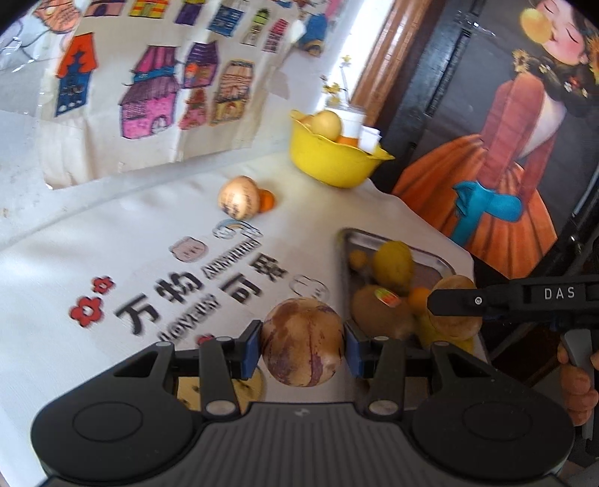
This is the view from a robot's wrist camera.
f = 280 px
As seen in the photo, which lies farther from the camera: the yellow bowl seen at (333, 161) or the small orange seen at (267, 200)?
The yellow bowl
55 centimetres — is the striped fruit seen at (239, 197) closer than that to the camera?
Yes
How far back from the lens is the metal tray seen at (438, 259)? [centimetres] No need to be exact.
41 centimetres
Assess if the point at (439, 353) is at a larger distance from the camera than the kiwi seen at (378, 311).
No
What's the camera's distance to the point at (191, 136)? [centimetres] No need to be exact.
33 centimetres
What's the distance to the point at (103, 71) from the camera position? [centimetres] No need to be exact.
17 centimetres
